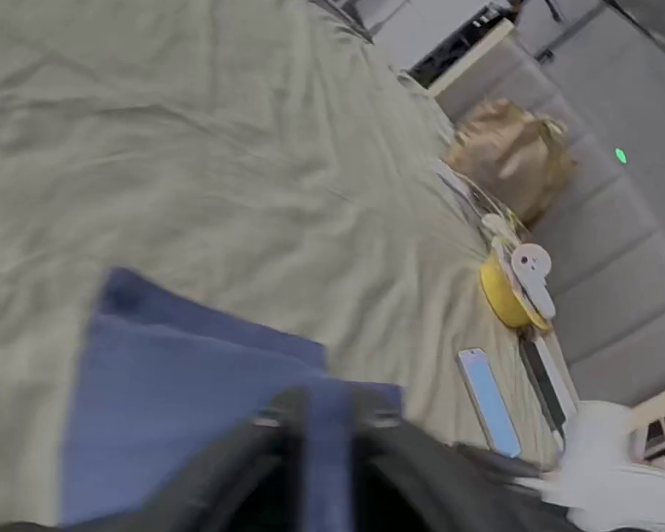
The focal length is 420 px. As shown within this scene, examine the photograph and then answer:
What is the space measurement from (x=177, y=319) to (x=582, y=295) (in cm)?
90.2

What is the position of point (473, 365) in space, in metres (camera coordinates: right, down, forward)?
(0.179, 0.131, 0.509)

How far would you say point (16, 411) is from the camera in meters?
0.15

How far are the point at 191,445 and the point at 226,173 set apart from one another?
9.20 inches

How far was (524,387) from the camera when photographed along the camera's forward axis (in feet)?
2.00

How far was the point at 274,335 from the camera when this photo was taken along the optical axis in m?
0.30

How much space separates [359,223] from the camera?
0.49 m

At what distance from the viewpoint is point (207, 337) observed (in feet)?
0.85

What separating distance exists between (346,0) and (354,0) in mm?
625

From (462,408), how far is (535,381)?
0.28 meters

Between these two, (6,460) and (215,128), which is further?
(215,128)

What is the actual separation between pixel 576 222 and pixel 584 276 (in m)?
0.14

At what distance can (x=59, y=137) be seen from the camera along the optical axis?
0.24 meters

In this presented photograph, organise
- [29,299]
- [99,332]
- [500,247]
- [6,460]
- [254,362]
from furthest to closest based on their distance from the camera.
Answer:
[500,247]
[254,362]
[99,332]
[29,299]
[6,460]

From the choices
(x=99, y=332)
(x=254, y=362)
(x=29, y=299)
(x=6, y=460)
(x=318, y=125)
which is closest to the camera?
(x=6, y=460)

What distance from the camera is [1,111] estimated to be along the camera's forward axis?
205 mm

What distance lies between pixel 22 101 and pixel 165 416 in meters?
0.23

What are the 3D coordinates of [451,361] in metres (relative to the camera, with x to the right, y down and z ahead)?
(0.143, 0.117, 0.485)

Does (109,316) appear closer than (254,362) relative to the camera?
Yes

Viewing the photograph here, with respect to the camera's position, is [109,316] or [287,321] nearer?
[109,316]

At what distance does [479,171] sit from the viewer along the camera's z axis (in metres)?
0.89

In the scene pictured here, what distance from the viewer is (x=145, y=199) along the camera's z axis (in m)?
0.27

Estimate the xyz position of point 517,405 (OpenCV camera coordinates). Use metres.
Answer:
(0.269, 0.212, 0.561)
